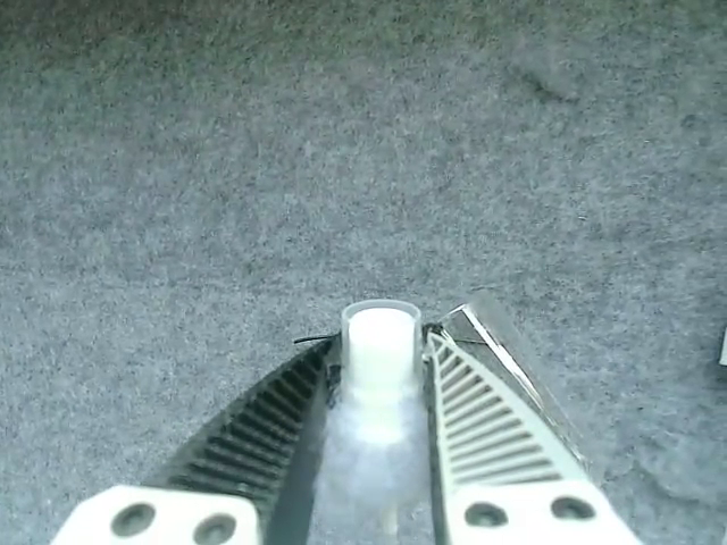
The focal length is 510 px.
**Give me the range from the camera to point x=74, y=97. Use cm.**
about 34.0cm

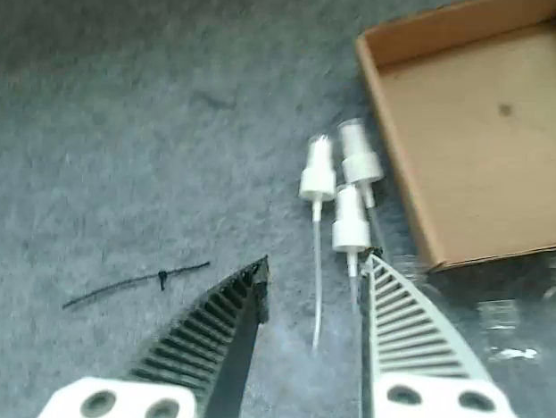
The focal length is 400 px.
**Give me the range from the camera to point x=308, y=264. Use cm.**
about 25.9cm

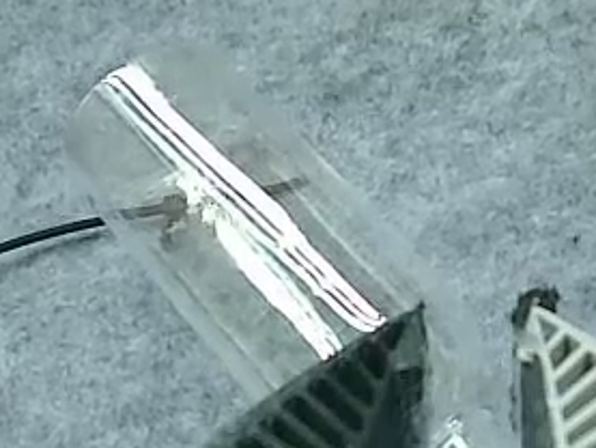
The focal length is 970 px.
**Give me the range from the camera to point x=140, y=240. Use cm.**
about 24.0cm

